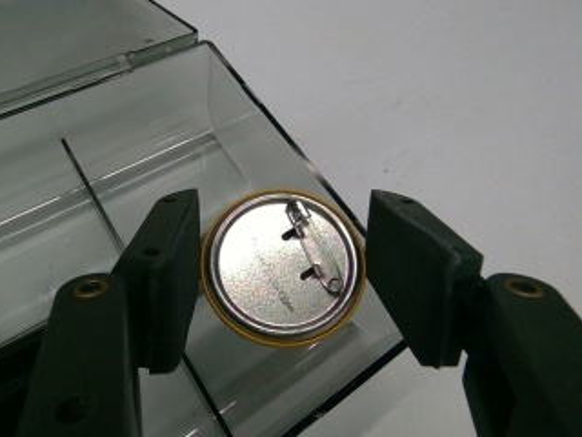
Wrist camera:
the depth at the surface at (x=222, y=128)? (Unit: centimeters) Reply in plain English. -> The surface at (x=222, y=128) lies at roughly 16.6 centimetres from the camera.
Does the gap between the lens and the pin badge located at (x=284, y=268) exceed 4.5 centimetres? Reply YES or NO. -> YES
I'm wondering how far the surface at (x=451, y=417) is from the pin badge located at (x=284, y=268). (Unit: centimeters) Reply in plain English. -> As the crow flies, the pin badge located at (x=284, y=268) to the surface at (x=451, y=417) is 8.9 centimetres.
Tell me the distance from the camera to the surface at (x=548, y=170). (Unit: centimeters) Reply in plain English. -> From where the picture was taken, the surface at (x=548, y=170) is about 20.6 centimetres away.
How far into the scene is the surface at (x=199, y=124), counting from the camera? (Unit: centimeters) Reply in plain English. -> In this image, the depth of the surface at (x=199, y=124) is roughly 17.7 centimetres.
